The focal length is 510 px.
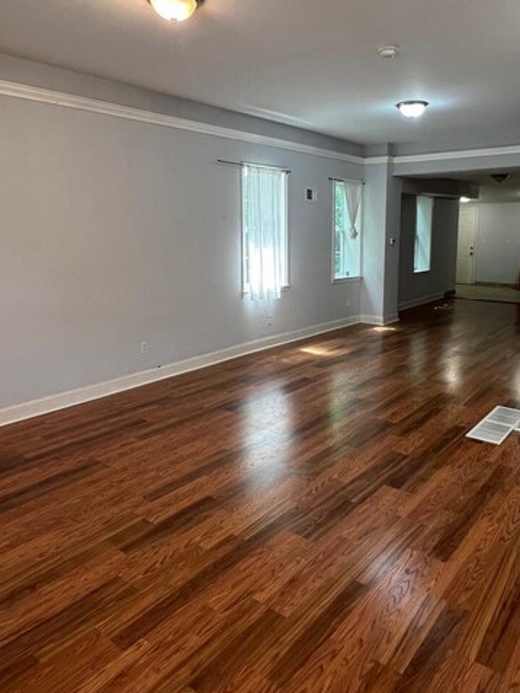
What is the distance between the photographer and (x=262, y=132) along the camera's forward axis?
18.7 feet

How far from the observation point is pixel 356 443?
3.50 meters

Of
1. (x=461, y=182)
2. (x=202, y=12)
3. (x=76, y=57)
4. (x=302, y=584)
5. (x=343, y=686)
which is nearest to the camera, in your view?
(x=343, y=686)

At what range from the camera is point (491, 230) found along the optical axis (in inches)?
487

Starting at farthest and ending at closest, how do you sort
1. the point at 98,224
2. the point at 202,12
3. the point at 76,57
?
the point at 98,224 > the point at 76,57 > the point at 202,12

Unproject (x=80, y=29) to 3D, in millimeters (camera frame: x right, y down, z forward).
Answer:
(-1119, -2006, 3167)

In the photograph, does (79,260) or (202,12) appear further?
(79,260)

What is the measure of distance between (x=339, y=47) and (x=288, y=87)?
43.2 inches

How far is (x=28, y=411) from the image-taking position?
4160 millimetres

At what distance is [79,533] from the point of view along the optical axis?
8.50ft

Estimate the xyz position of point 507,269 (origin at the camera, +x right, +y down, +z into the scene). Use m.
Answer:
(6.25, -1.97, 12.25)

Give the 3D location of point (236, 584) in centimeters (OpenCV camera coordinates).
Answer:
(-9, 99, 218)

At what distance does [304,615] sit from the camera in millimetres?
2004

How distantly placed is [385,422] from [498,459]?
0.89 metres

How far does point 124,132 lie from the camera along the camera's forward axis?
4.43 metres

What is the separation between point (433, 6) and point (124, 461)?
3.27 meters

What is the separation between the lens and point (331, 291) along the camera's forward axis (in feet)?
23.7

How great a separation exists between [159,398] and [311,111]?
3.36 metres

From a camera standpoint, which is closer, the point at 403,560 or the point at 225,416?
the point at 403,560

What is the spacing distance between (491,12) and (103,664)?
12.0 feet

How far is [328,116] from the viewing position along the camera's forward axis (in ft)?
18.0

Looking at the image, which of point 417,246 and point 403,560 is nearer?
point 403,560

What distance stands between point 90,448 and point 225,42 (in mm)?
2897
